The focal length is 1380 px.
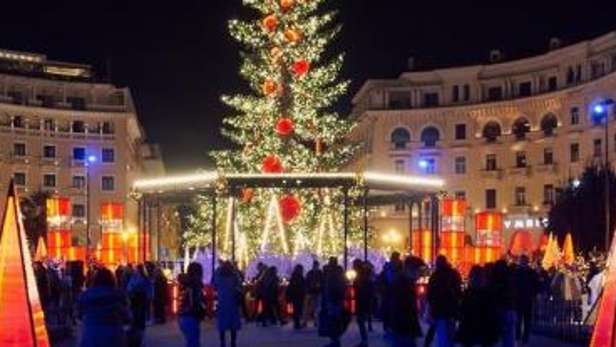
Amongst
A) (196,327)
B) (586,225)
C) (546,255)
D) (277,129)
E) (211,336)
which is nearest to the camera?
(196,327)

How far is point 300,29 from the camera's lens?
47.3 meters

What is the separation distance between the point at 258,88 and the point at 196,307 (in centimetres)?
3073

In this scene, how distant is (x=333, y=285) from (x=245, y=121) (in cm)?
2280

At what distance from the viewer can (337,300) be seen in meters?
25.6

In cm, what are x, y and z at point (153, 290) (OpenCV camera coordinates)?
(-388, 293, 3474)

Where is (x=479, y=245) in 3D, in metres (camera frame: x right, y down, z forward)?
(7.30, 3.06, 59.19)

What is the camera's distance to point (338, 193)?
50.1 metres

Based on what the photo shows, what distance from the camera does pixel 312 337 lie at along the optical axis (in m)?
29.4

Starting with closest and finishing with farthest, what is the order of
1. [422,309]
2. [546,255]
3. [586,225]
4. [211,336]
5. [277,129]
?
[211,336], [422,309], [277,129], [546,255], [586,225]

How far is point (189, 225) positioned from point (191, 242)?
3.78 metres

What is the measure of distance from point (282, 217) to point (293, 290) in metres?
13.7

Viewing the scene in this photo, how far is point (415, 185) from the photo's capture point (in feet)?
123

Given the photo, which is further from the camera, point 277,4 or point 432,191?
point 277,4

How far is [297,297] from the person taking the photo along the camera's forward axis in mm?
32971

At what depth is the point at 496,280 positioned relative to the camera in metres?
19.2

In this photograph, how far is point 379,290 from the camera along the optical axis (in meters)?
27.9

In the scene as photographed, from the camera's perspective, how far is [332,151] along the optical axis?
1968 inches

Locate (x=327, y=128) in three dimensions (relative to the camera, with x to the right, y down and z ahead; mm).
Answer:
(665, -1564, 47801)

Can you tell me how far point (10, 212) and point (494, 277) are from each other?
262 inches

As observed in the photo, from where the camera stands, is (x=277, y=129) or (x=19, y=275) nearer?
(x=19, y=275)

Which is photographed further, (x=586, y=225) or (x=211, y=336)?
(x=586, y=225)

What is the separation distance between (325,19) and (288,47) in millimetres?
1617
